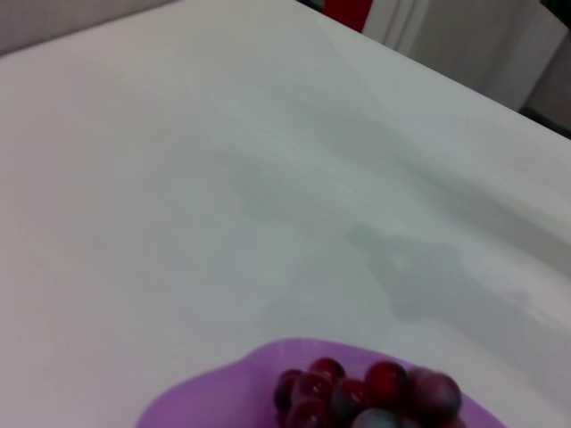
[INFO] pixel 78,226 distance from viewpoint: 38 cm
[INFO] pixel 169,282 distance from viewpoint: 36 cm
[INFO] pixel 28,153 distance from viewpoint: 42 cm
